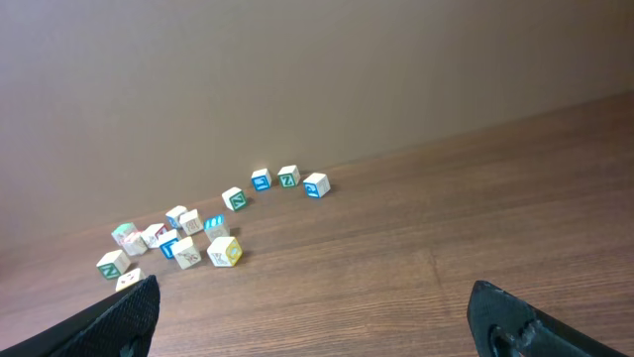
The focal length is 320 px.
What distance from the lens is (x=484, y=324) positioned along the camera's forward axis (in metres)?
0.086

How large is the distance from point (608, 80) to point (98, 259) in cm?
95.6

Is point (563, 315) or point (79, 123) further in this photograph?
point (79, 123)

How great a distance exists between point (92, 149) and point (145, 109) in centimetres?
15.1

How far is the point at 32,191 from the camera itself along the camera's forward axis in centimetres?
68.9

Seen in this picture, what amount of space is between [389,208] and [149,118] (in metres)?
0.476

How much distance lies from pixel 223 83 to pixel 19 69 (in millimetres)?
368

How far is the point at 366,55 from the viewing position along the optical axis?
0.548 metres

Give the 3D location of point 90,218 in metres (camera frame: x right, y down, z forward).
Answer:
(-0.502, 0.092, 0.717)

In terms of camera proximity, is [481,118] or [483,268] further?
[481,118]

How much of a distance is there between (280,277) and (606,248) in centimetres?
32.9

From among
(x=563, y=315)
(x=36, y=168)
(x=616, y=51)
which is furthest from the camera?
(x=36, y=168)

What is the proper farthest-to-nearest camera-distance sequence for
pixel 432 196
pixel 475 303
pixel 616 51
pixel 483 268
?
pixel 616 51
pixel 432 196
pixel 483 268
pixel 475 303

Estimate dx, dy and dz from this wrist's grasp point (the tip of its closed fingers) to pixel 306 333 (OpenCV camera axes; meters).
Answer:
(-0.007, 0.115, 0.212)

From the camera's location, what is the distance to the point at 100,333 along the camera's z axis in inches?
2.73

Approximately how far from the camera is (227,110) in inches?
23.57

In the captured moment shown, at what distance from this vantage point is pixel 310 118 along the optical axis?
600mm

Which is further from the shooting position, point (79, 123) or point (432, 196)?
point (79, 123)

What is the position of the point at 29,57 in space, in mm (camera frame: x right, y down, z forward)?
(-503, -213, 563)

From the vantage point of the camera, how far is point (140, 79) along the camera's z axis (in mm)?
578

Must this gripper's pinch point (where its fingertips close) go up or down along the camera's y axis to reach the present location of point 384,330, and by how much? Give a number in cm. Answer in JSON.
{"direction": "down", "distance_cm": 10.2}

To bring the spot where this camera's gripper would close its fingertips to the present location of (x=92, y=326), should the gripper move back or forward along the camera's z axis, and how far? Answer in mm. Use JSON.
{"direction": "back", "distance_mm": 28}

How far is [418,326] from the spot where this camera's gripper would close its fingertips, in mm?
227

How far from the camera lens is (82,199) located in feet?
2.281

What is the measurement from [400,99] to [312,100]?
0.522ft

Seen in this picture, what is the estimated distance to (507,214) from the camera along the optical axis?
371 millimetres

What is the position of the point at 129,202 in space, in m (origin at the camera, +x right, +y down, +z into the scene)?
(-0.402, 0.055, 0.696)
